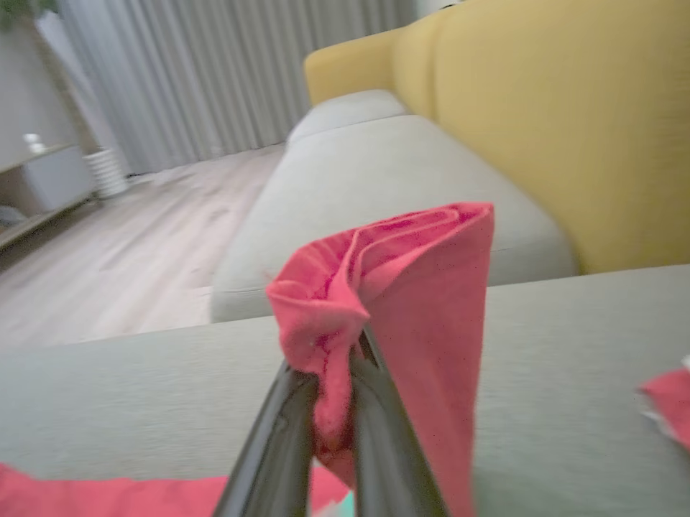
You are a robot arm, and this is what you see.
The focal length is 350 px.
What is the depth value of the spot at pixel [105, 164]? In centimetres, please.
Answer: About 284.7 cm.
What is the depth value of the spot at pixel [566, 395]? In centimetres, please.
Answer: About 22.5 cm.
What is the depth value of the spot at pixel [120, 346]? In centimetres, please.
Answer: About 38.9 cm.
